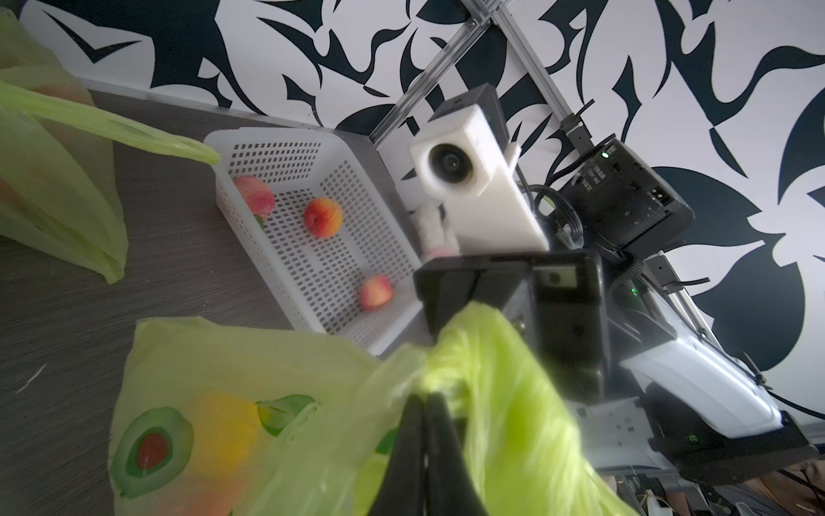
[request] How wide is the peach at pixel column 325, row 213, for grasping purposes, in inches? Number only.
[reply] 2.6
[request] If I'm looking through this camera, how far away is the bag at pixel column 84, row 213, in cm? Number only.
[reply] 26.6
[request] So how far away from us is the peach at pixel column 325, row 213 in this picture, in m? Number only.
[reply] 0.510
